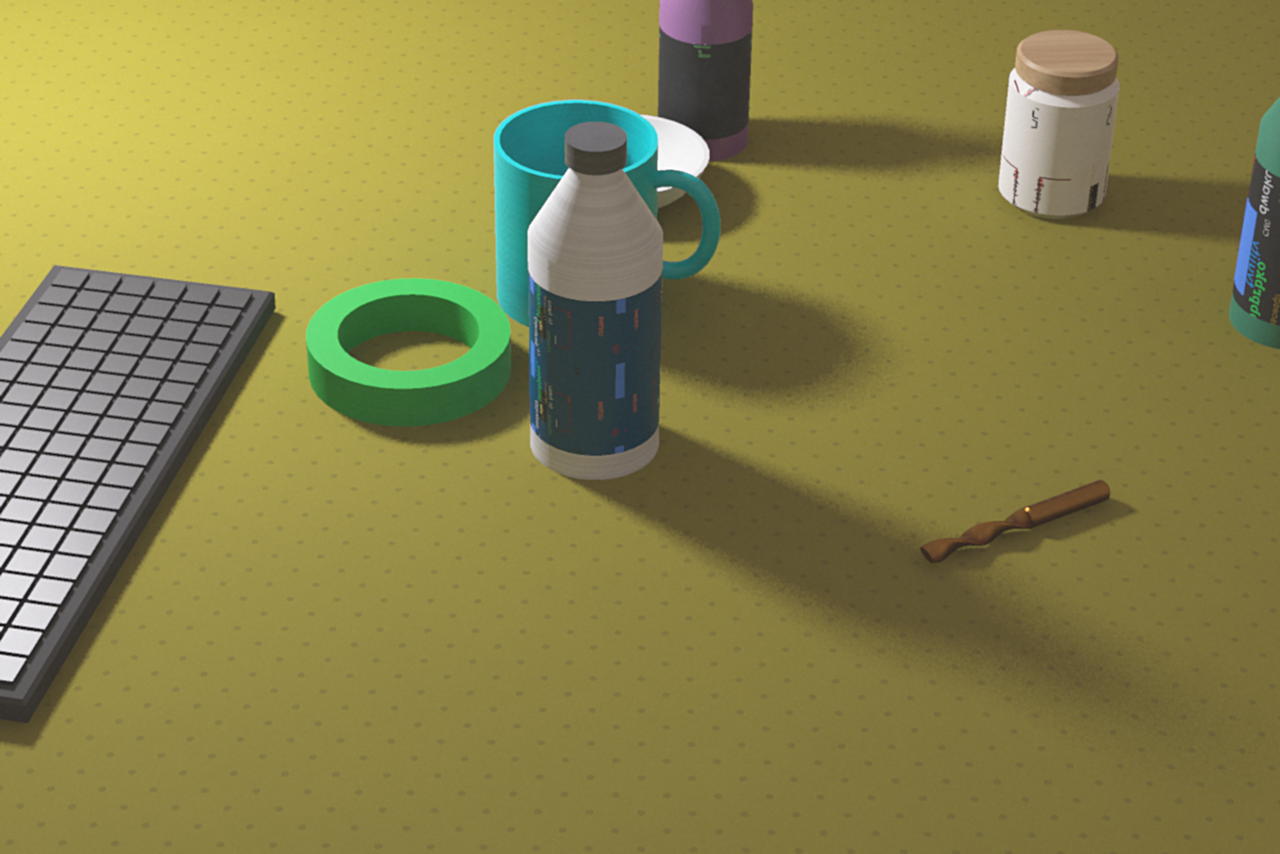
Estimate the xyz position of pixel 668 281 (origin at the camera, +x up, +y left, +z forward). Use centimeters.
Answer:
(8.3, -1.6, 151.7)

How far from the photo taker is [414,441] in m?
1.383

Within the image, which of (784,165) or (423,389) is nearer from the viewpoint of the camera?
(423,389)

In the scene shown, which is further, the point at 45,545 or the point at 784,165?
the point at 784,165

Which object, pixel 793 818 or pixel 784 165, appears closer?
pixel 793 818

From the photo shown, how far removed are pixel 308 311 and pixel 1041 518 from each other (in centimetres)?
43.2

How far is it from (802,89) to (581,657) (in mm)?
587

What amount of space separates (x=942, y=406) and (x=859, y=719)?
0.854ft

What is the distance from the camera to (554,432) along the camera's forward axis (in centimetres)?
134.9

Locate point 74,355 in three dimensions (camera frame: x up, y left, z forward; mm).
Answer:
(38, 301, 1415)

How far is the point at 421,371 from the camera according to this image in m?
1.394

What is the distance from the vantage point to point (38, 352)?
1.417m

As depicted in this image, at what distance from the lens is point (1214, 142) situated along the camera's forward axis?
5.449 ft

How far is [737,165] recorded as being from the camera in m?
1.629

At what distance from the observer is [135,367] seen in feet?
4.631

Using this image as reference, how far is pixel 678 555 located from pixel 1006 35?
61.7 centimetres

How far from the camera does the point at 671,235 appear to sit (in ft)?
5.114
